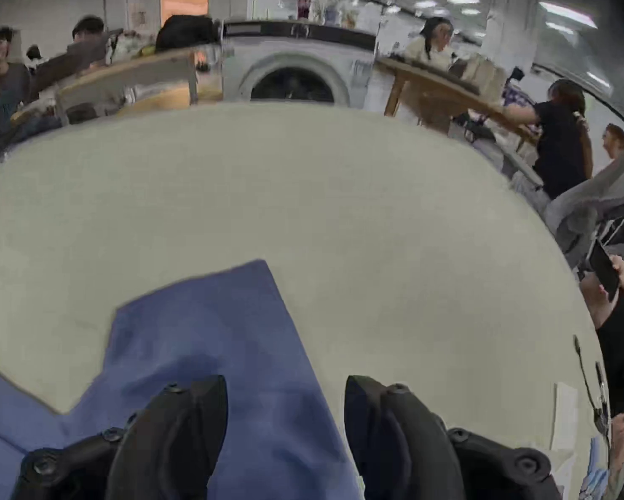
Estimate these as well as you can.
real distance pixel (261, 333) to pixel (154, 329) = 0.078 m.
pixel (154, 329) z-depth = 0.136 m.
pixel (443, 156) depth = 0.507 m.
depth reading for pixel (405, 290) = 0.209 m.
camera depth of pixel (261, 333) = 0.151 m.
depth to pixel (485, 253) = 0.276 m.
